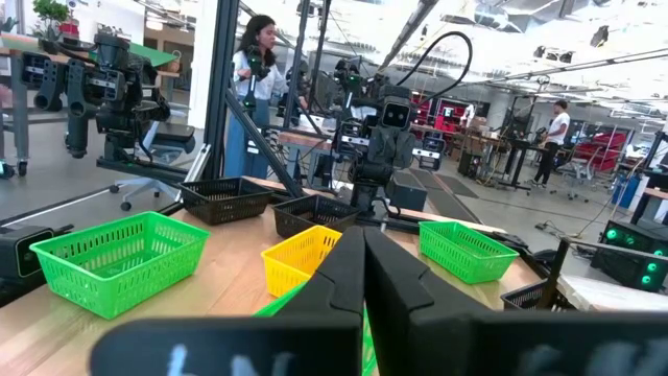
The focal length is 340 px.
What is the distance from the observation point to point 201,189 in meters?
0.692

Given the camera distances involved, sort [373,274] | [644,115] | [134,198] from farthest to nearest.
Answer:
[644,115], [134,198], [373,274]

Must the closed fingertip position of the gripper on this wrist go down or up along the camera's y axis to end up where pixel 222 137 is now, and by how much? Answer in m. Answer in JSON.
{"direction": "up", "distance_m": 0.135}

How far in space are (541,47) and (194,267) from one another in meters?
4.900

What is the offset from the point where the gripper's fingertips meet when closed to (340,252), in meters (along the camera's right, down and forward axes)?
(-0.008, -0.003, -0.026)

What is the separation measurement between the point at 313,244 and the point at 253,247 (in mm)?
105

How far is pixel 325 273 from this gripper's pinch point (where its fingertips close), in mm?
39

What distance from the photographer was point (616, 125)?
164.04 inches

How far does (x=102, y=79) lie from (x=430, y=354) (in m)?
0.853

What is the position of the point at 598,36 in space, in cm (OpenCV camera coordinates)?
(304.1, -172.8, 383.0)

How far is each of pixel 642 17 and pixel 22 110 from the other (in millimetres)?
6092

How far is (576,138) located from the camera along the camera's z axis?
439.9 centimetres

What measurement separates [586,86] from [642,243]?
2517 mm

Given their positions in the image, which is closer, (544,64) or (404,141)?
(404,141)

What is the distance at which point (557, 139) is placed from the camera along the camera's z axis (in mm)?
4322

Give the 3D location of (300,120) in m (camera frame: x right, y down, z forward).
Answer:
(-0.218, -0.456, 2.318)

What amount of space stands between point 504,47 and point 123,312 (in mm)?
4896

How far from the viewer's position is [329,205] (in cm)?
73.0

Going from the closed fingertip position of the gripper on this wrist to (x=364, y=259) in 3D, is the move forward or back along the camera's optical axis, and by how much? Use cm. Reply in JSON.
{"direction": "back", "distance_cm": 2.8}

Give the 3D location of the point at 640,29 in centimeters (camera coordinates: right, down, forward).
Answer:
(337.7, -172.7, 368.9)

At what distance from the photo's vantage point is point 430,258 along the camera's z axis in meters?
0.654

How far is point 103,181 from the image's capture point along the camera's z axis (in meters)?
3.007

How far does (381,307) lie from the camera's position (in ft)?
0.265

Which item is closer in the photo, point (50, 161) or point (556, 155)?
point (50, 161)

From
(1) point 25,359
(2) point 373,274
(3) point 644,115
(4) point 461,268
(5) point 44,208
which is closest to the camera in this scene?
(2) point 373,274

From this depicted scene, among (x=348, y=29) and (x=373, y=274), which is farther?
(x=348, y=29)

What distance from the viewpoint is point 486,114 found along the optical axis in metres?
4.655
